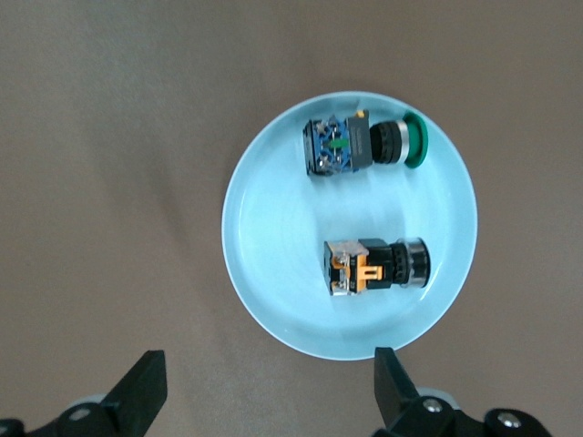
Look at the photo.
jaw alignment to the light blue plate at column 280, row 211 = right: 0.0 inches, up: 2.4 inches
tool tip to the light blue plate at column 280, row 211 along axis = 3.6 inches
